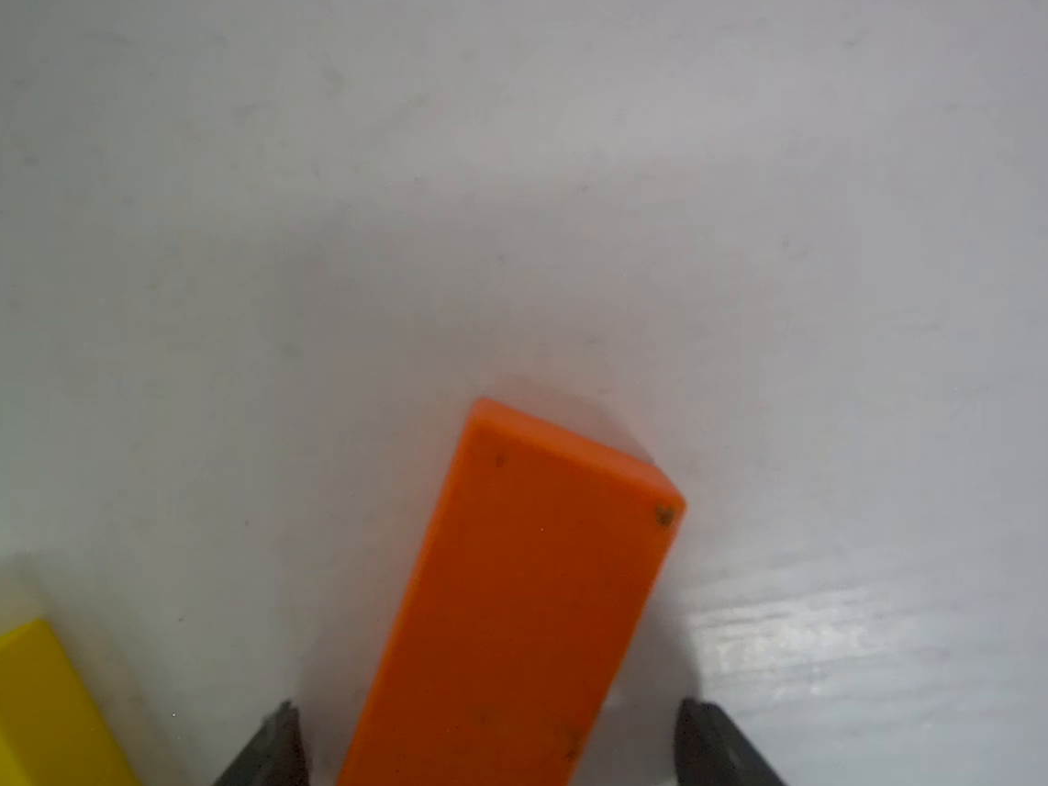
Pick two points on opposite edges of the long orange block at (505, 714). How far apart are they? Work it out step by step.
True size ≈ 2.6 cm
Opposite edges: (379, 669), (583, 742)
Apparent size = √((583 - 379)² + (742 - 669)²) = 217 px
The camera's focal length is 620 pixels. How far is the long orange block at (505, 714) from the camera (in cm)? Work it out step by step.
Distance = focal length · true size / apparent size = 620 · 2.6 / 217 = 7.4 cm
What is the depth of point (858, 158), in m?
0.079
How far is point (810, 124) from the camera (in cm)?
7.8
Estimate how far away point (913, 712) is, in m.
0.091
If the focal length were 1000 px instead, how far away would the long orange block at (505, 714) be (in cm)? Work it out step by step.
Distance = focal length · true size / apparent size = 1000 · 2.6 / 217 = 12.0 cm
